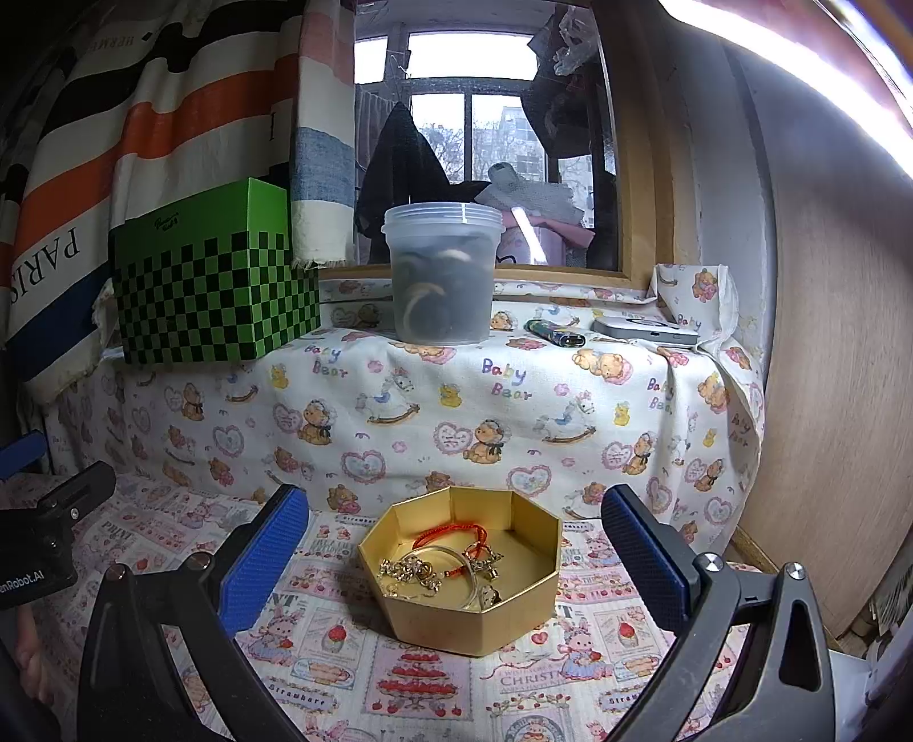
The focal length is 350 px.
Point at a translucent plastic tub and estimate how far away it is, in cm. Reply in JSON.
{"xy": [442, 246], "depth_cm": 23.6}
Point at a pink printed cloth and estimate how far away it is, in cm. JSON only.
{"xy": [321, 648], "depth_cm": 14.7}
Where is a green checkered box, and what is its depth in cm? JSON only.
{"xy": [207, 284], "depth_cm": 20.2}
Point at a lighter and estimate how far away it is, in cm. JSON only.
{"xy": [562, 336], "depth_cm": 25.6}
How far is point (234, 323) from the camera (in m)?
0.21
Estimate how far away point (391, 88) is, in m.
0.53
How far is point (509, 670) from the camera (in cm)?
14.0
